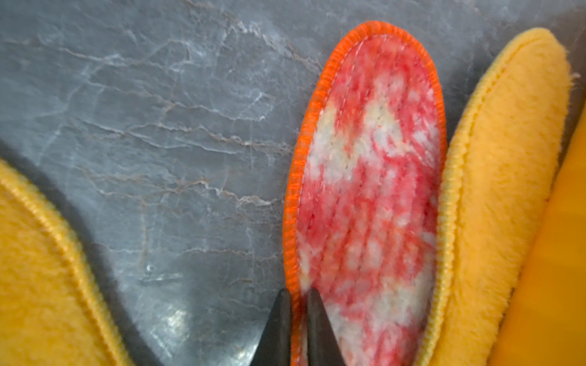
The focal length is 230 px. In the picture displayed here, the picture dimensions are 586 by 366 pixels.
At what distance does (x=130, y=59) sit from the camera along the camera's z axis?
0.229ft

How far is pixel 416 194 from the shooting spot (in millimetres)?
101

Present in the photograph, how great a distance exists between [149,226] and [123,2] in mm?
65

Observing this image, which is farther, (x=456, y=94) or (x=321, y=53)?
(x=456, y=94)

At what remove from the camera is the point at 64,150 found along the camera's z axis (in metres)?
0.069

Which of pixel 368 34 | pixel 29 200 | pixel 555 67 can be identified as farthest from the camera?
pixel 555 67

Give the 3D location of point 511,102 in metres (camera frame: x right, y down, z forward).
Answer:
(0.104, -0.036, 0.105)

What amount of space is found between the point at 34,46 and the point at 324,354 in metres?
0.115

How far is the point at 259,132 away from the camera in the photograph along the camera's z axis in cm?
8.1

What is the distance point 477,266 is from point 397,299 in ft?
0.140

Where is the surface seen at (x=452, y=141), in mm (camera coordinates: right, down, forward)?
(73, -18, 102)

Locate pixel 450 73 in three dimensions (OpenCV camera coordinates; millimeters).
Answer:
(71, -46, 99)

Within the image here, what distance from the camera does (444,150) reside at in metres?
0.103

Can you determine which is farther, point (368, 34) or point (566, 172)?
point (566, 172)

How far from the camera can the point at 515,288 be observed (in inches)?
4.47

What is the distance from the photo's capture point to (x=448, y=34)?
0.303 feet

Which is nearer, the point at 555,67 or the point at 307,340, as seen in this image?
the point at 307,340

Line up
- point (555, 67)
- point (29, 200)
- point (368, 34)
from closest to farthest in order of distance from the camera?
1. point (29, 200)
2. point (368, 34)
3. point (555, 67)

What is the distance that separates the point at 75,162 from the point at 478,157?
6.15 inches

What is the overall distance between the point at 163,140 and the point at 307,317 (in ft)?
0.242

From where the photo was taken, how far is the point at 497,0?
0.305 ft

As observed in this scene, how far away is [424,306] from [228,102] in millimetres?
117

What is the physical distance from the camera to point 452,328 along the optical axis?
104mm
